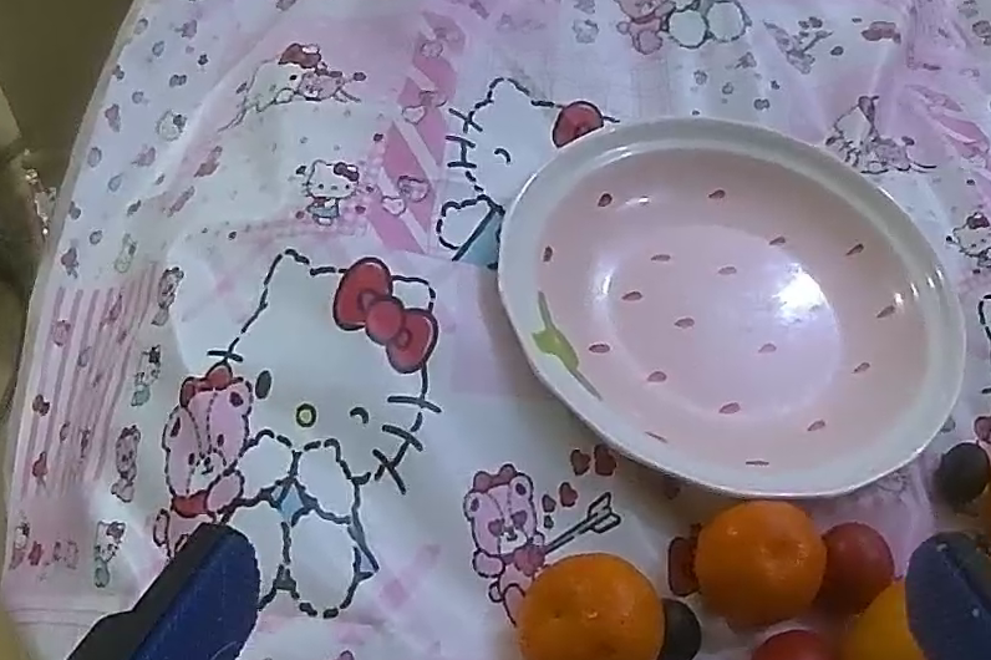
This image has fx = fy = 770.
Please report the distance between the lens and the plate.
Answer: Approx. 32 centimeters.
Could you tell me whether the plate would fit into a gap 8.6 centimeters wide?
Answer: No.
